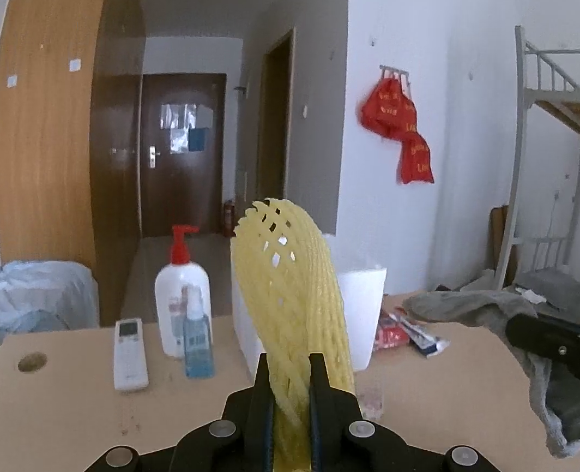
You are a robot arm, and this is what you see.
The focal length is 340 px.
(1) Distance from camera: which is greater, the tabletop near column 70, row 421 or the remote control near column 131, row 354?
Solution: My answer is the remote control.
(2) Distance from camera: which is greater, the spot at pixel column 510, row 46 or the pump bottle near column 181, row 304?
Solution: My answer is the spot at pixel column 510, row 46.
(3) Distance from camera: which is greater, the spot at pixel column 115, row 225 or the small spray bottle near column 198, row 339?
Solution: My answer is the spot at pixel column 115, row 225.
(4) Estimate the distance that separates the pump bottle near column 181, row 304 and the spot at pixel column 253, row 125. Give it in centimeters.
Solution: ~308.6 centimeters
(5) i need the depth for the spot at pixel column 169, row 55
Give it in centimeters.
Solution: About 347.5 centimeters from the camera.
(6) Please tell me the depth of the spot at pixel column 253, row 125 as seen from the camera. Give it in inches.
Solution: Around 128.7 inches.
